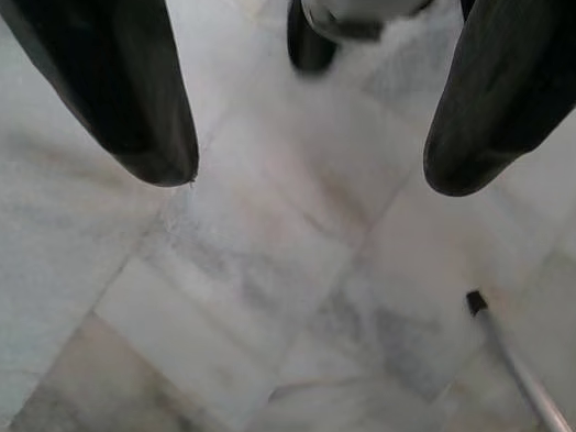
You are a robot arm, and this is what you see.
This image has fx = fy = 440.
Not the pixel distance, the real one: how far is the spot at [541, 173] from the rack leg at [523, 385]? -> 32.4 centimeters
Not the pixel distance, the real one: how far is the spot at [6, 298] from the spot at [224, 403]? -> 37.4 centimeters
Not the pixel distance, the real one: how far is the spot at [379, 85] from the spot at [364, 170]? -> 12.7 centimeters
